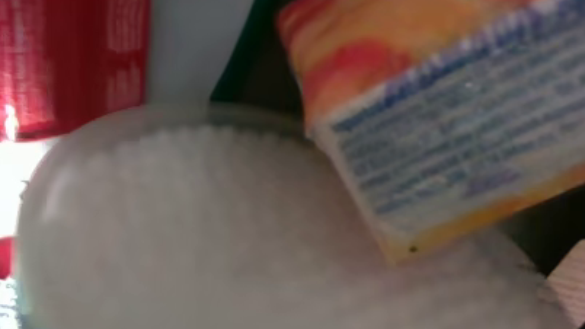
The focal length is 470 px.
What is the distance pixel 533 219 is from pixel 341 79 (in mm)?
79

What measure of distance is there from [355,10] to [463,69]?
0.019 metres

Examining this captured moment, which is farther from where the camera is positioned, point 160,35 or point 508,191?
point 160,35

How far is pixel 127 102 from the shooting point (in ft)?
0.270

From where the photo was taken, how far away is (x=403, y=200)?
0.058m

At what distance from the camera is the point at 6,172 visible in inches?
2.98

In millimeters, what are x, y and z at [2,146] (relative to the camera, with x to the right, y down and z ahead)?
(-48, -3, 73)

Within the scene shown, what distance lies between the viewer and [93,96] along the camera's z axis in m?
0.077

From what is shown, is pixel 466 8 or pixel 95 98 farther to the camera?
pixel 95 98

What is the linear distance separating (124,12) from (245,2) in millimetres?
22

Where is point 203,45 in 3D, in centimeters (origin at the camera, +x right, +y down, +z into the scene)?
(-1.7, -2.2, 8.5)

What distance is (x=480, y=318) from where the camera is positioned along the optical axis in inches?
3.04

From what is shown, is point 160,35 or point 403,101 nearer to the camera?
point 403,101

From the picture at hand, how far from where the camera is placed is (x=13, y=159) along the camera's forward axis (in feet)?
0.246

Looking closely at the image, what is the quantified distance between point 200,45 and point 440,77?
0.158ft

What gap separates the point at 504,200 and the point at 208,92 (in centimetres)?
5.5

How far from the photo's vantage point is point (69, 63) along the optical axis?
7.1 centimetres

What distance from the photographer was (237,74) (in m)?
0.090

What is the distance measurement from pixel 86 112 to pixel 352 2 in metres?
0.046

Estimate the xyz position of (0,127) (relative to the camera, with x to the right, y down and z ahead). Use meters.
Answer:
(-0.048, -0.006, 0.072)

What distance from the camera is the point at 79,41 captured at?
7.1 cm
